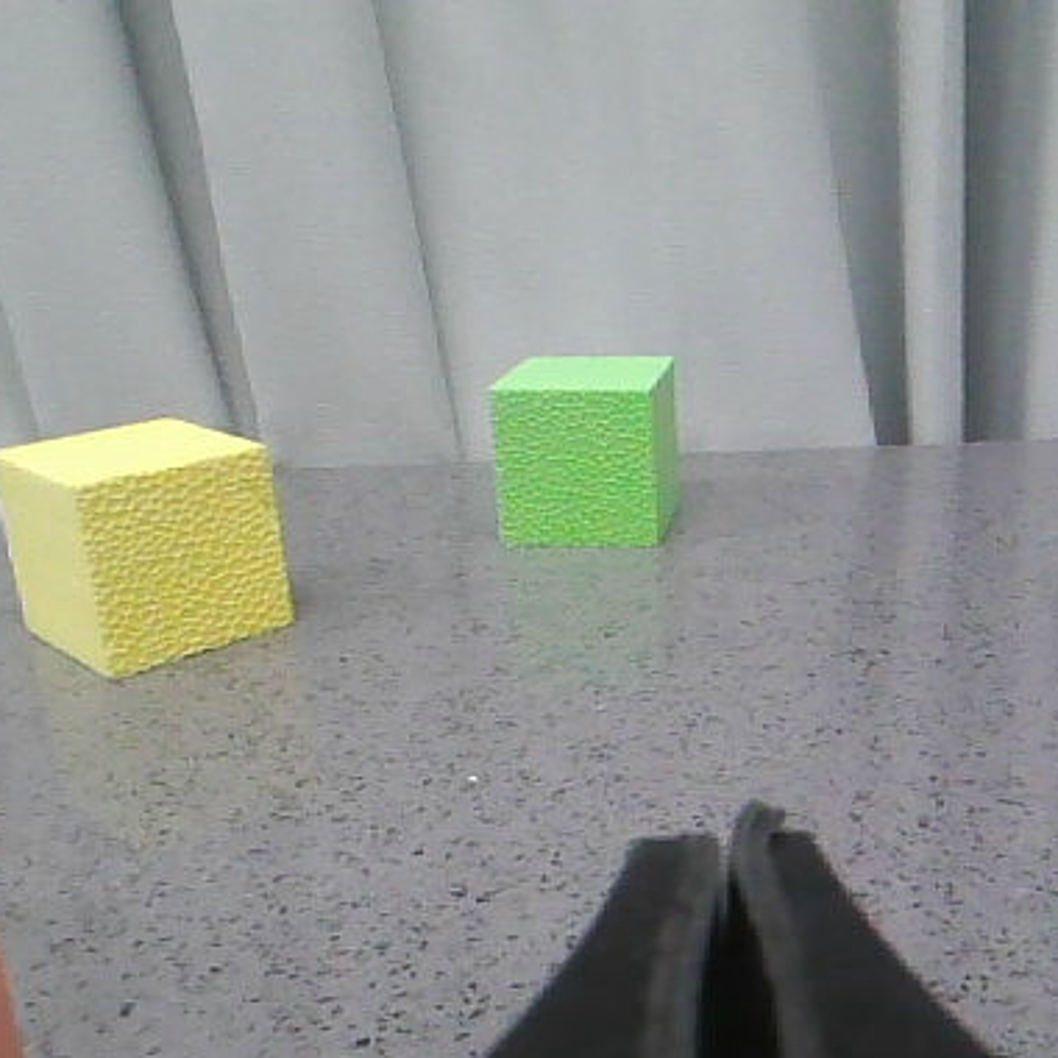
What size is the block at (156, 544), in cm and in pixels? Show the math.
Real span ≈ 8.3 cm
Endpoints: (14, 571), (279, 521)
Apparent span = √((279 − 14)² + (571 − 521)²) = 270 px
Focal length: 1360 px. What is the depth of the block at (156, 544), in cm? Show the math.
Depth = focal length × real span / apparent span = 1360 × 8.3 / 270 = 41.8 cm
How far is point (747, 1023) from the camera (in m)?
0.10
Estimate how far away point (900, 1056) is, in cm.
8.0
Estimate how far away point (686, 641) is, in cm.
42.0
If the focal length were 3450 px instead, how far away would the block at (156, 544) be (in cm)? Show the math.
Depth = focal length × real span / apparent span = 3450 × 8.3 / 270 = 106.1 cm
